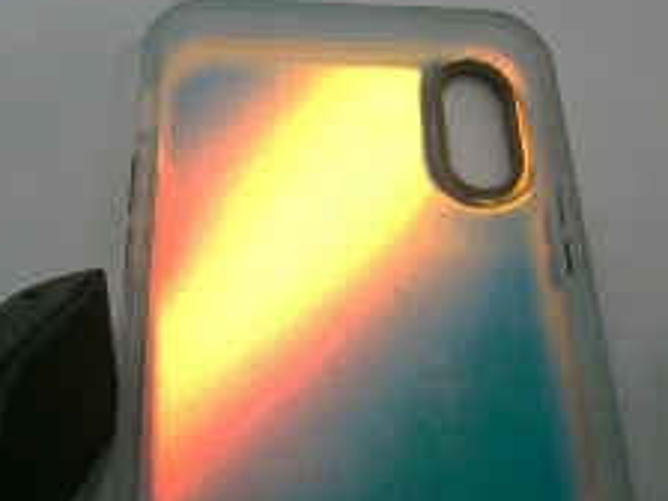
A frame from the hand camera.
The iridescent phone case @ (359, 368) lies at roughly 10.3 centimeters from the camera.
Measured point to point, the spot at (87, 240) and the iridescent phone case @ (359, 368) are 4.9 centimeters apart.
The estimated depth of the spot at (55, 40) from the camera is 12.0 centimeters.
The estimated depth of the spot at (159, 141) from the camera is 11.5 centimeters.
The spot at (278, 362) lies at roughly 10.1 centimeters from the camera.
